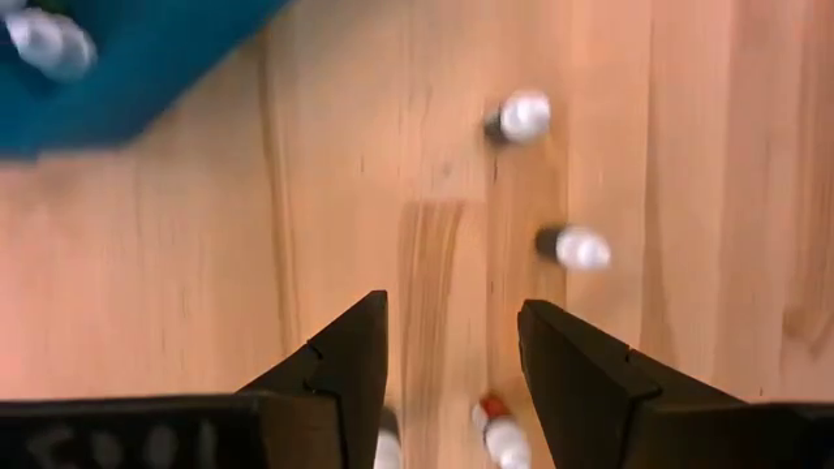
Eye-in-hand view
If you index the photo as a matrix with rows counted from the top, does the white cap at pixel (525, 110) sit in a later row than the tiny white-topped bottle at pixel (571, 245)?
No
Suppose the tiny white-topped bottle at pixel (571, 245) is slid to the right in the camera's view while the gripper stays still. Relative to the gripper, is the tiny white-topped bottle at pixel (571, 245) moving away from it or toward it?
Away from it
